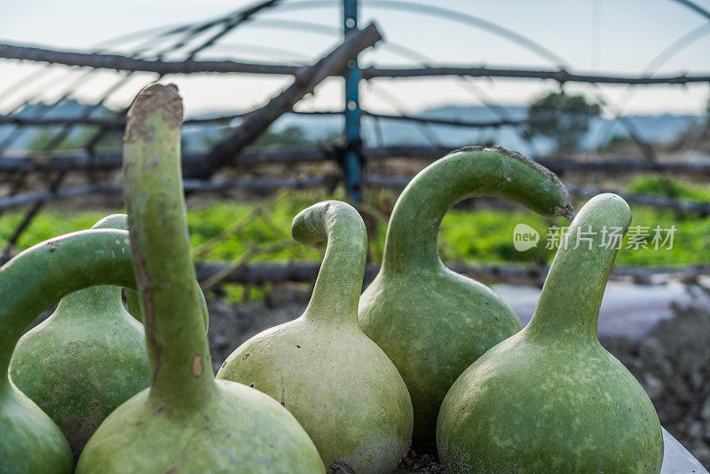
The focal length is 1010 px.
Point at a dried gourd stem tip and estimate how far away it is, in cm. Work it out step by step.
Location: (151, 106)
Opposite edges: (123, 135), (177, 91)
Size in pixels = √((177 - 123)² + (135 - 91)²) = 70 px
Actual size ≈ 4.9 cm
Distance from the camera = focal length × actual size / size in pixels = 1010 × 4.9 / 70 = 70.7 cm
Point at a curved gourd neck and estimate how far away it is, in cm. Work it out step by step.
Location: (163, 249)
Opposite edges: (147, 87), (182, 404)
Size in pixels = √((182 - 147)² + (404 - 87)²) = 319 px
Actual size ≈ 23.1 cm
Distance from the camera = focal length × actual size / size in pixels = 1010 × 23.1 / 319 = 73.1 cm
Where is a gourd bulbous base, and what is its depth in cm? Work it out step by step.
Location: (423, 327)
Opposite edges: (425, 444), (441, 264)
Size in pixels = √((441 - 425)² + (444 - 264)²) = 181 px
Actual size ≈ 18.3 cm
Distance from the camera = focal length × actual size / size in pixels = 1010 × 18.3 / 181 = 102.1 cm
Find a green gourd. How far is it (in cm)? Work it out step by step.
Location: (437, 294)
Opposite edges: (413, 440), (490, 150)
Size in pixels = √((490 - 413)² + (440 - 150)²) = 300 px
Actual size ≈ 31.0 cm
Distance from the camera = focal length × actual size / size in pixels = 1010 × 31.0 / 300 = 104.4 cm
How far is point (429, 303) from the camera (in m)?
1.037
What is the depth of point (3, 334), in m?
0.781
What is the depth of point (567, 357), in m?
0.899
